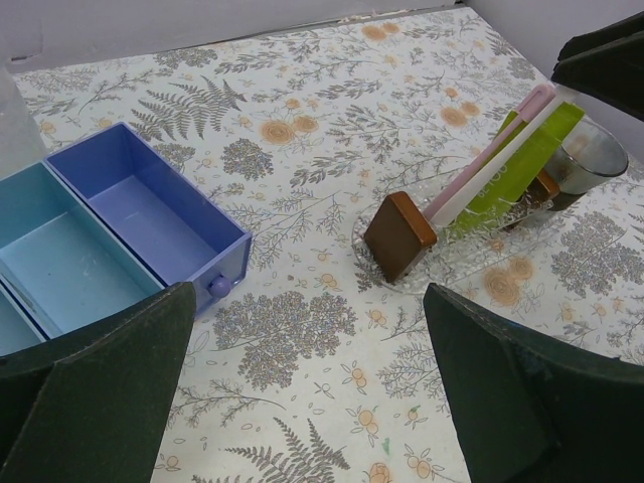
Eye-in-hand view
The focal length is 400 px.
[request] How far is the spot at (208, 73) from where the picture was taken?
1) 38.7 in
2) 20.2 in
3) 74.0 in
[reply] 2
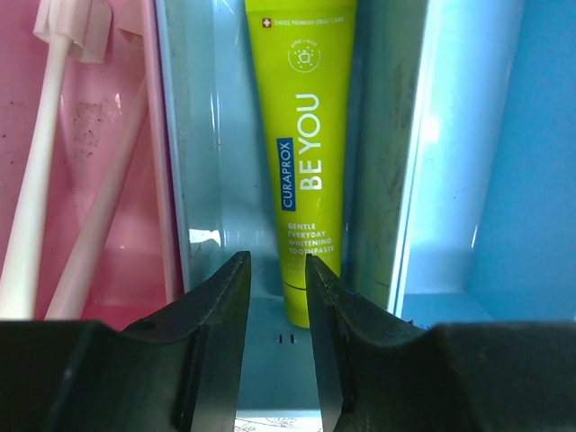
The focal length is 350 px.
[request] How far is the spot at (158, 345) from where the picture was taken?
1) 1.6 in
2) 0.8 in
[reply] 1
